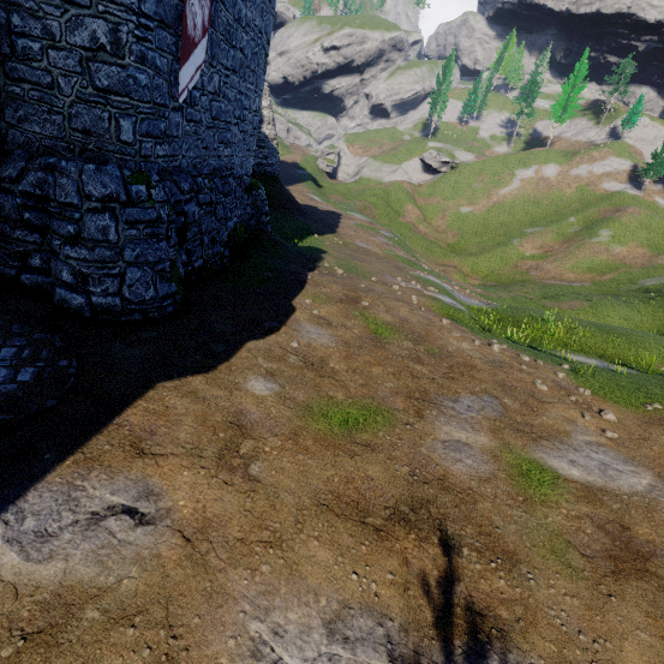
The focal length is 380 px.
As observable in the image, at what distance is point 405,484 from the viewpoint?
5.80 metres

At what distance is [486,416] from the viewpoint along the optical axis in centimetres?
793

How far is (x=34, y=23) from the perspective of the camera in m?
6.73

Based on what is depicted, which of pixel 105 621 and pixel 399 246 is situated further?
pixel 399 246

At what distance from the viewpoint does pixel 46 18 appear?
22.0 feet

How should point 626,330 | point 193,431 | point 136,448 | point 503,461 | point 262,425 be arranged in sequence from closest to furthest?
point 136,448
point 193,431
point 262,425
point 503,461
point 626,330

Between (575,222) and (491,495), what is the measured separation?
6574 centimetres

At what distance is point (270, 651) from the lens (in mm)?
3484

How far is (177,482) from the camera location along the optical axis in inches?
186

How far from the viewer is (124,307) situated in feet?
25.1

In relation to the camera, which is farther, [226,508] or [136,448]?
[136,448]

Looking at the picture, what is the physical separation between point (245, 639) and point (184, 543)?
1.11 m

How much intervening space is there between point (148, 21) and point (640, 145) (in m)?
92.3

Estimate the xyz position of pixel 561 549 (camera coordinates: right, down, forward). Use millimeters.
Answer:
(3119, 2952, 5408)

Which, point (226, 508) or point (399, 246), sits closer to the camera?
point (226, 508)

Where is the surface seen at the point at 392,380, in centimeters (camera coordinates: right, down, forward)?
(128, 102, 833)

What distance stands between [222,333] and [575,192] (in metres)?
76.0

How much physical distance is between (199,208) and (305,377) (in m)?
6.09

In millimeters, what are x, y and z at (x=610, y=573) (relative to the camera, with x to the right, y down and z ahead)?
(3635, 3145, 5210)

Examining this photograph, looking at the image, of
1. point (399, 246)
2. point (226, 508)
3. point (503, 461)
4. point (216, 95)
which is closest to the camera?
point (226, 508)

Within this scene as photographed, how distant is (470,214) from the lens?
212 ft

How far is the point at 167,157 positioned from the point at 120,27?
2643 millimetres

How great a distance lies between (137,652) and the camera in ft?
10.5
